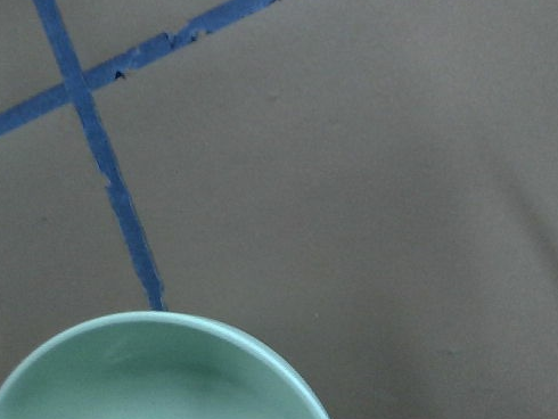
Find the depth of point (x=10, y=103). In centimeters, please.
24.0 cm.

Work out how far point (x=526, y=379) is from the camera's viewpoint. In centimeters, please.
20.8 cm.

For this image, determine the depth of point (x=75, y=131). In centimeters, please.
23.6 cm.

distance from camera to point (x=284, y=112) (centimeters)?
22.2 cm.

